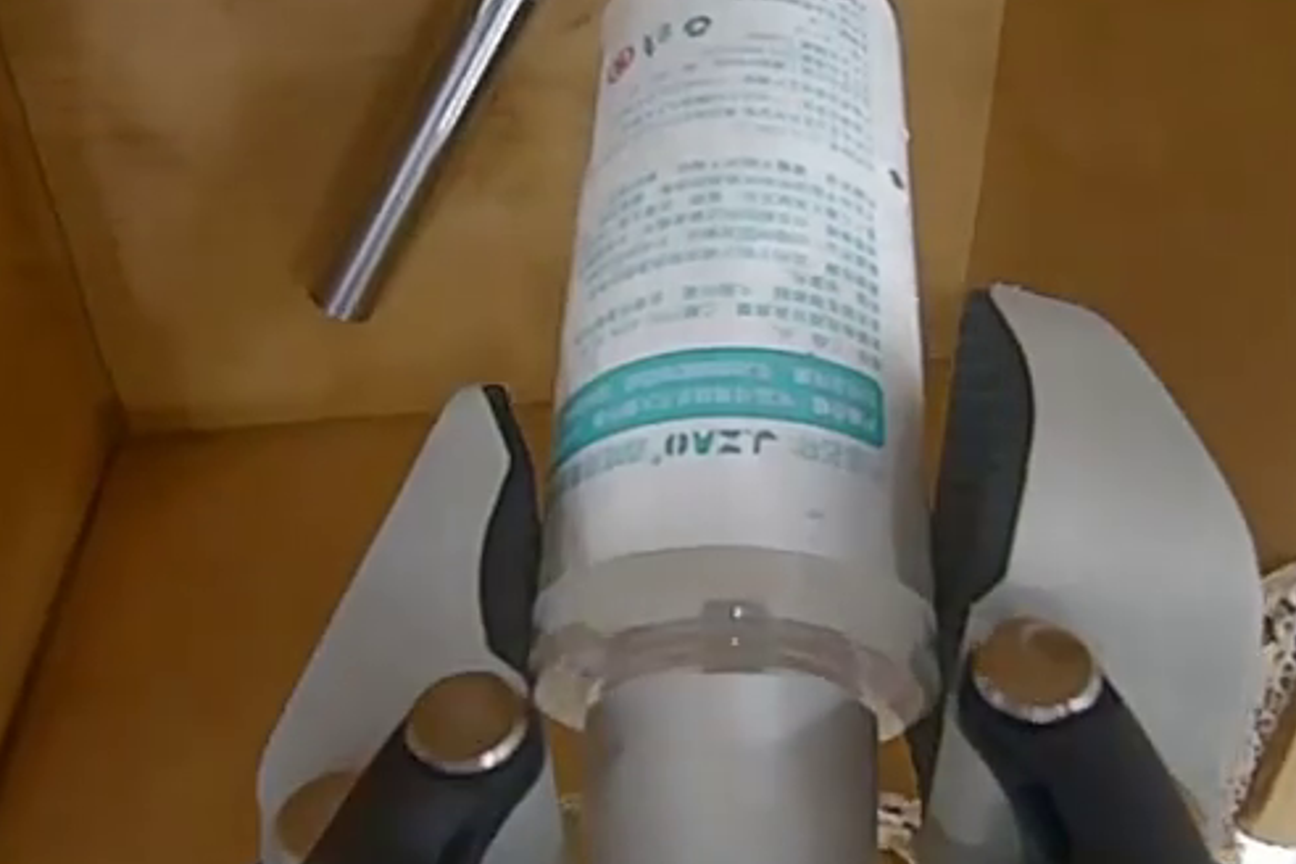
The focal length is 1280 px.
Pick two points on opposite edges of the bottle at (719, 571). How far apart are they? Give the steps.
Physical span ~ 3.0 cm
Endpoints: (546, 571), (925, 571)
Apparent span = 925 - 546 = 379 px
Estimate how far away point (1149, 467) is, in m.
0.097
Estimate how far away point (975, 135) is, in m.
0.311
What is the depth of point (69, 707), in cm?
25.3
